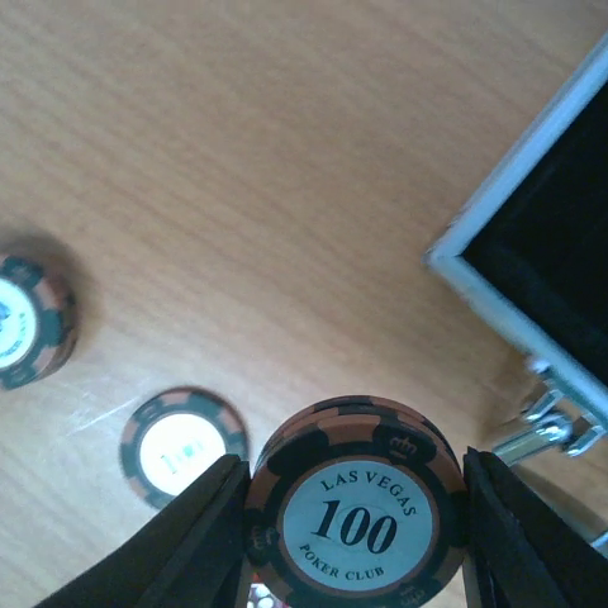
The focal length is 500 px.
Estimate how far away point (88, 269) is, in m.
0.153
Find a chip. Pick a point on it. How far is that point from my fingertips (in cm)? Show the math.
Where the fingertips would meet: pixel (355, 479), depth ≈ 9.5 cm
Chip: pixel (176, 436), depth ≈ 15.6 cm
Forward = object depth - fingertip depth = 15.6 - 9.5 = 6.1 cm
Right of the fingertips ≈ -5.6 cm
Down from the fingertips ≈ 0.8 cm
Distance = √(forward² + right² + down²) = √(6.1² + (-5.6)² + 0.8²) = 8.3 cm
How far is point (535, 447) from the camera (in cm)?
14.0
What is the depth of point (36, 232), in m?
0.152
